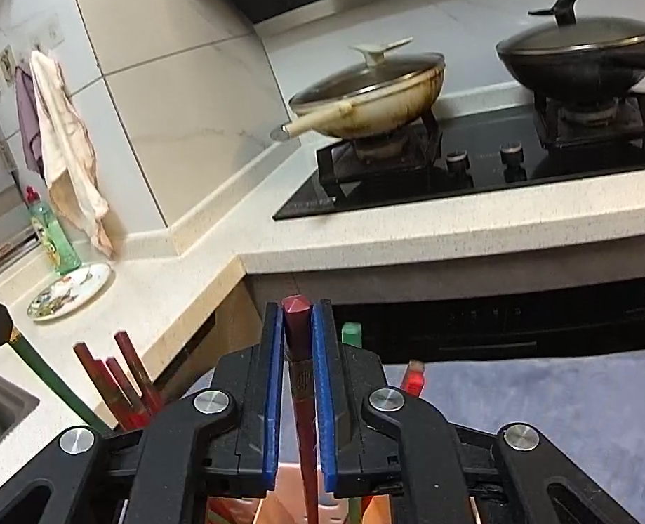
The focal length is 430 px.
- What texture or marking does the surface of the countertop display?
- The countertop has a fine speckled pattern on a pale cream surface.
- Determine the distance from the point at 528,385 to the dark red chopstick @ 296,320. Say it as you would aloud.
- Thirty-five centimetres.
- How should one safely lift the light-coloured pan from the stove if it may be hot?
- It should be lifted by its long handle, kept level, with the hot body left untouched.
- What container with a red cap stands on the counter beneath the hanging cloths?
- A green bottle stands on the counter beneath the hanging cloths.
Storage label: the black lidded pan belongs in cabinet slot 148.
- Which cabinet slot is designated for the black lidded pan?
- The black lidded pan is designated for cabinet slot 148.
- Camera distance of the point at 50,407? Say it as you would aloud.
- Forty-six centimetres.
